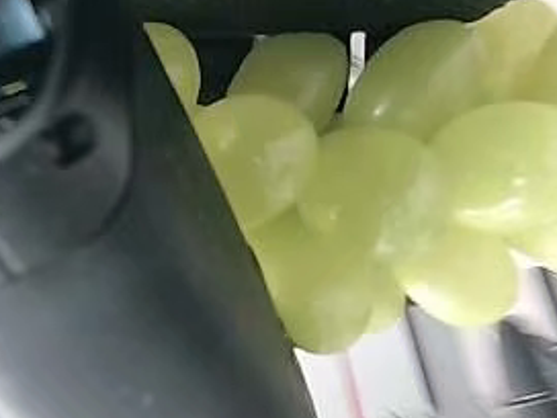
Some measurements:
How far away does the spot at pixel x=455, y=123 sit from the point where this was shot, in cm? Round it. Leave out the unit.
11
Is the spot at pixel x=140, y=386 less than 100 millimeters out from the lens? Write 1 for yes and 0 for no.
1
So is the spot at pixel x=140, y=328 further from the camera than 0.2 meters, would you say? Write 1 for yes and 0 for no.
0
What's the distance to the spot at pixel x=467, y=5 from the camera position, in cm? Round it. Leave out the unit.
10
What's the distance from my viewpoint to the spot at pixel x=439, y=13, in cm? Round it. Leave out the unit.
11
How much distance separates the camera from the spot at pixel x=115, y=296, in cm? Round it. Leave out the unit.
6
